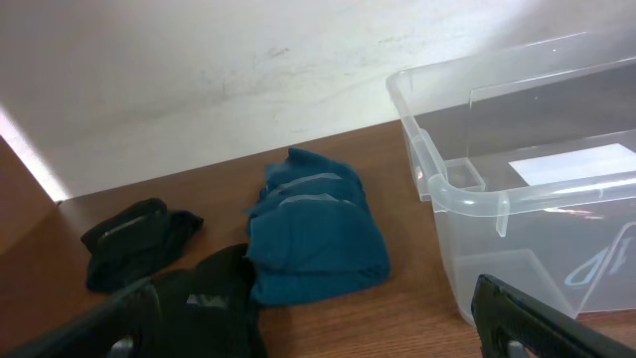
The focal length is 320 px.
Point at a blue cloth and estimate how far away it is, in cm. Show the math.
Position in the image: (316, 255)
Edges: (249, 230), (371, 218)
Span in the image = √((371 − 249)² + (230 − 218)²) = 123 px
Actual span ≈ 11.4 cm
Distance from the camera = focal length × actual span / span in the image = 320 × 11.4 / 123 = 29.7 cm
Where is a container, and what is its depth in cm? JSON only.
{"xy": [518, 114], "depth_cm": 40.5}
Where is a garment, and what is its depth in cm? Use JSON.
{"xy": [135, 242], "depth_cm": 39.1}
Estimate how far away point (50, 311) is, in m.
0.38
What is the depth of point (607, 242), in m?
0.18
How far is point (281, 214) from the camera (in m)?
0.29
